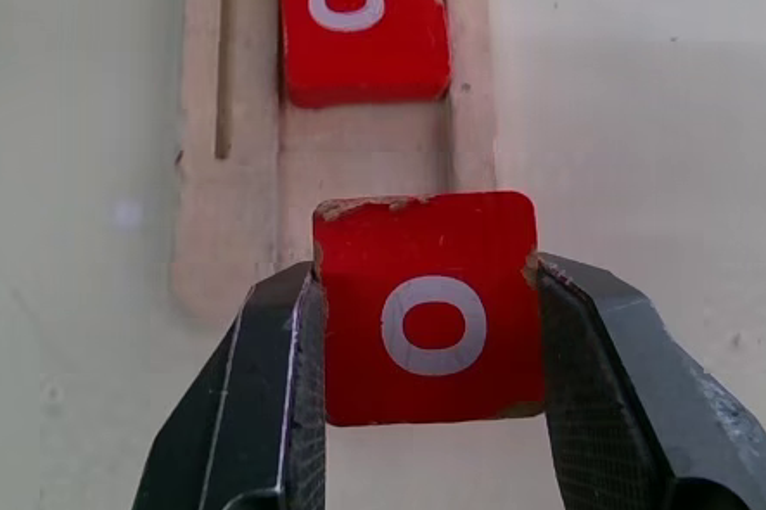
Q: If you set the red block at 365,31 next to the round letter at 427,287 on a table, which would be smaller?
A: The round letter.
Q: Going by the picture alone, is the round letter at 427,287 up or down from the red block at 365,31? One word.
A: Down.
